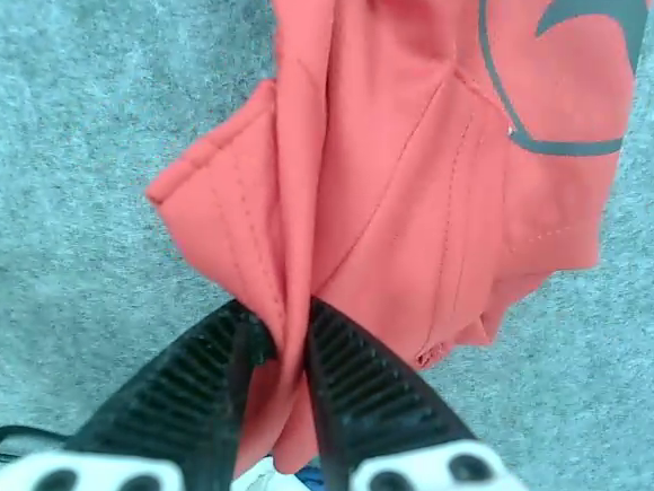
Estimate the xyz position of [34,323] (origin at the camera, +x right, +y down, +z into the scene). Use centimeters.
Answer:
(-11.6, 3.1, 20.2)

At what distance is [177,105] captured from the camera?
0.547 ft

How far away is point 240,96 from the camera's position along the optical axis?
16.7 centimetres

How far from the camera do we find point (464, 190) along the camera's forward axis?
169 mm

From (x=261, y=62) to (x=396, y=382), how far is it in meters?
0.11

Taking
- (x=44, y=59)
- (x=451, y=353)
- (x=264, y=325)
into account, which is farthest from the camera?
(x=451, y=353)

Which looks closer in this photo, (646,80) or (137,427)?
(137,427)

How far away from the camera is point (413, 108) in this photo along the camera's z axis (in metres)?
0.15

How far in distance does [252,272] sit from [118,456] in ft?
0.17

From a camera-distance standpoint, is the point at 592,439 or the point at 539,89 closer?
the point at 539,89

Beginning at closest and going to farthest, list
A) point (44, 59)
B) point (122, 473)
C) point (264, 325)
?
point (122, 473), point (264, 325), point (44, 59)

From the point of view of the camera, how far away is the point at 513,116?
0.541ft

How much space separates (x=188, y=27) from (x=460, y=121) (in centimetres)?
8.9

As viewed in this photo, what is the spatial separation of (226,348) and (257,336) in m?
0.01

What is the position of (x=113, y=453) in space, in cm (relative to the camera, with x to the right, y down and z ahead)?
(-3.3, 3.2, 7.9)

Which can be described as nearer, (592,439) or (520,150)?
(520,150)

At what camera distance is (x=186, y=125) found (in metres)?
0.17

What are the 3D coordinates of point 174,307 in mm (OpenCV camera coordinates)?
(-61, 25, 205)

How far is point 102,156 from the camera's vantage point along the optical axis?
0.17 metres

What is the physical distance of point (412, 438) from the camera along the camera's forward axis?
86mm

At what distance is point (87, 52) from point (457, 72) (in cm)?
11.4

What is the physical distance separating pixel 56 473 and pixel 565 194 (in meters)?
0.16

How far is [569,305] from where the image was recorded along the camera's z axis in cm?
22.6
